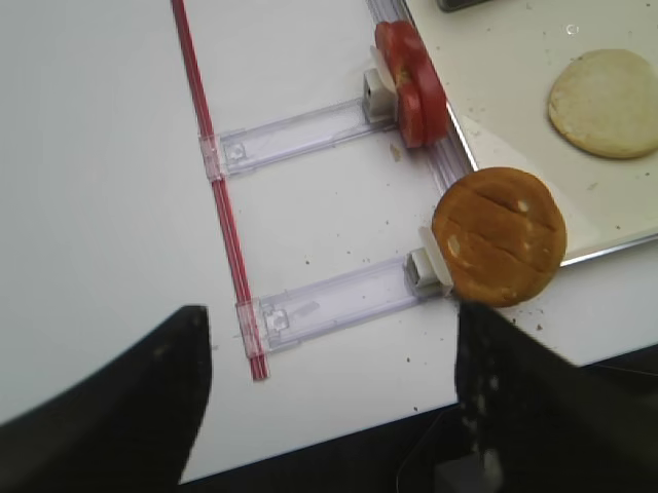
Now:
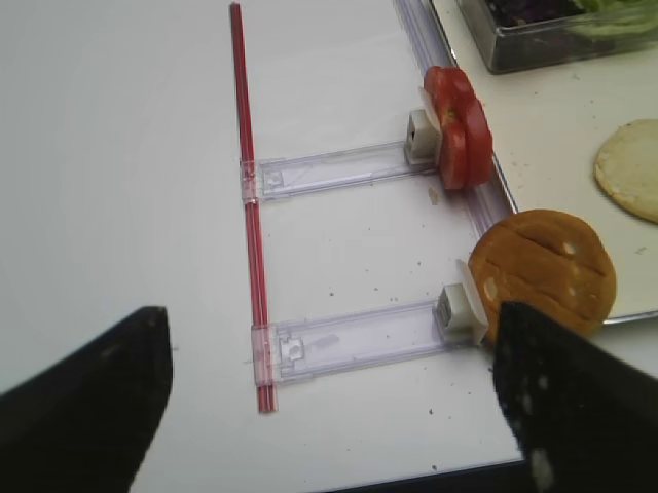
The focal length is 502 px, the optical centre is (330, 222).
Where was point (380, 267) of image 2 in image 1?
[351, 231]
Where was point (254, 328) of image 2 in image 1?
[238, 305]
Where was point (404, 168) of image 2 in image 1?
[364, 127]
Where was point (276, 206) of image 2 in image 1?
[242, 180]
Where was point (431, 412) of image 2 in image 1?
[408, 360]
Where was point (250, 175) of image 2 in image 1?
[211, 150]
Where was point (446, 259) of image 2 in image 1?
[412, 215]
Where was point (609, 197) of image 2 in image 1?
[562, 136]
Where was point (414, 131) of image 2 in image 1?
[370, 91]
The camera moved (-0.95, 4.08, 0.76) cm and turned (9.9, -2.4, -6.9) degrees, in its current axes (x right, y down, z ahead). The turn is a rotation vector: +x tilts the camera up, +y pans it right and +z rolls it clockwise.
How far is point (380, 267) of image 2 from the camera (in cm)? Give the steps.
Same point in image 1: (351, 231)
Lens distortion: small
With the camera's turn undone = (351, 231) rotated by (-9.9, 2.4, 6.9) degrees = (366, 323)
Shift in y = 323 - 267 = 56 px
Pixels from centre = 323 - 222 = 101 px
Depth = (focal length * move down - pixels from centre * move ahead) / shift = (502 * 4.08 - 101 * 0.76) / 56 = (2048.16 - 76.76) / 56 = 1971.4 / 56 = 35.2 cm
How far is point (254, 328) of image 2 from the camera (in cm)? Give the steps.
Same point in image 1: (238, 305)
Lens distortion: small
With the camera's turn undone = (238, 305) rotated by (-9.9, 2.4, 6.9) degrees = (241, 385)
Shift in y = 385 - 328 = 57 px
Pixels from centre = 385 - 222 = 163 px
Depth = (focal length * move down - pixels from centre * move ahead) / shift = (502 * 4.08 - 163 * 0.76) / 57 = (2048.16 - 123.88) / 57 = 1924.28 / 57 = 33.8 cm
